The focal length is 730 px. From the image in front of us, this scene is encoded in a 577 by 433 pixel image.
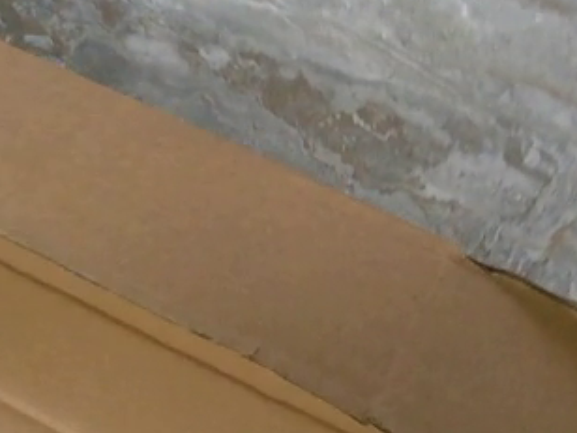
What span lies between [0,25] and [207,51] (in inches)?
4.44

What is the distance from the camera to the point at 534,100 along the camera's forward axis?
36.7 cm

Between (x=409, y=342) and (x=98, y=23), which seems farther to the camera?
(x=98, y=23)

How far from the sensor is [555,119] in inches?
14.25

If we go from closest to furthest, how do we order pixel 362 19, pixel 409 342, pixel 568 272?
pixel 409 342, pixel 568 272, pixel 362 19

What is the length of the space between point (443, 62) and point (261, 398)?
19.7 cm

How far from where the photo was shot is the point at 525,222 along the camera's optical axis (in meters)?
0.338

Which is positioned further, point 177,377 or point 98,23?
point 98,23

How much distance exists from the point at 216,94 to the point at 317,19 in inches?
2.77

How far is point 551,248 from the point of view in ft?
1.089

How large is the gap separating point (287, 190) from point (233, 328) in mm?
34

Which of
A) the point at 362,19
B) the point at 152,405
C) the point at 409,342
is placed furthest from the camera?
the point at 362,19

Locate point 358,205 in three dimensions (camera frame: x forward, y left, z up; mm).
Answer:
(150, -14, 2)

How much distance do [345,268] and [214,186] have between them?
0.105 ft

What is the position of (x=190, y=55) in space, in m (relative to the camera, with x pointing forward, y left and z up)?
(0.382, 0.051, 0.083)

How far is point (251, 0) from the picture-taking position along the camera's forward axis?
1.303 ft

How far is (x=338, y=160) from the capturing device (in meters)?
0.354

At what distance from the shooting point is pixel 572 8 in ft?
1.285

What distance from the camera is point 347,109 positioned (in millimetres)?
366

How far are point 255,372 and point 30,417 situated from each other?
92mm

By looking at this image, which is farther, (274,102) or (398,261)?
(274,102)

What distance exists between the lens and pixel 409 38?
0.385 metres

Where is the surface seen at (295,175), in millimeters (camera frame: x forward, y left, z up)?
(154, -1, 9)
